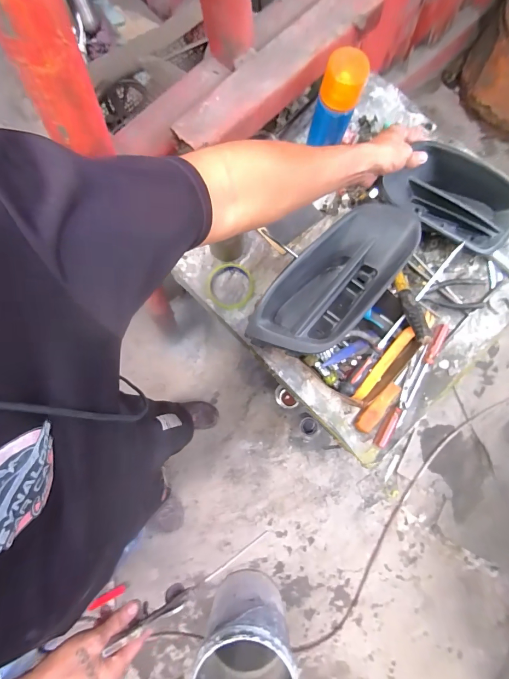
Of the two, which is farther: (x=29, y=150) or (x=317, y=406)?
(x=317, y=406)

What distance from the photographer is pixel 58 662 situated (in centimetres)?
38.6

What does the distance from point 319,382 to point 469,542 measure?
111.9cm

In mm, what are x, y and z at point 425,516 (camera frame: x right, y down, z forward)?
(652, 673, 1236)

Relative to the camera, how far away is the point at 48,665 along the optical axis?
384 millimetres

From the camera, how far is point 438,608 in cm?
118.8

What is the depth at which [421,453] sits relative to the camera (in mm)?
1299

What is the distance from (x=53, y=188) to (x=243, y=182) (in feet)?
0.591

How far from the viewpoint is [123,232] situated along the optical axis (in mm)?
232

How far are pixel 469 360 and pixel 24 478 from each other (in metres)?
0.686

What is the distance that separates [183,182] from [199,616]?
4.924ft

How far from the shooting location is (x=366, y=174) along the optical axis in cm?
45.7

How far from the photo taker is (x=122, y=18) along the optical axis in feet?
3.351

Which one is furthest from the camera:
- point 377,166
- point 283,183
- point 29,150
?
point 377,166

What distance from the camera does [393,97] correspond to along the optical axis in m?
0.667

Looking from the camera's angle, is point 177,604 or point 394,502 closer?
point 177,604

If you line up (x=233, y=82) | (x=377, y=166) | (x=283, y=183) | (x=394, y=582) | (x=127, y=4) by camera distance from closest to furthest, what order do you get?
1. (x=283, y=183)
2. (x=377, y=166)
3. (x=233, y=82)
4. (x=127, y=4)
5. (x=394, y=582)

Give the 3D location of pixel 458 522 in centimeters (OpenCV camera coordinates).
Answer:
(77.3, 69.4, 122.9)

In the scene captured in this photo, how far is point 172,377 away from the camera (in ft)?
4.379

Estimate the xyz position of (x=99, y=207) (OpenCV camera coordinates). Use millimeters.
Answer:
(-104, -88, 217)

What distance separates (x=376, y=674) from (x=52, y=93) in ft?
5.860

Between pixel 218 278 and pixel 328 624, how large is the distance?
4.437 ft

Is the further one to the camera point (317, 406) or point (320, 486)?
point (320, 486)
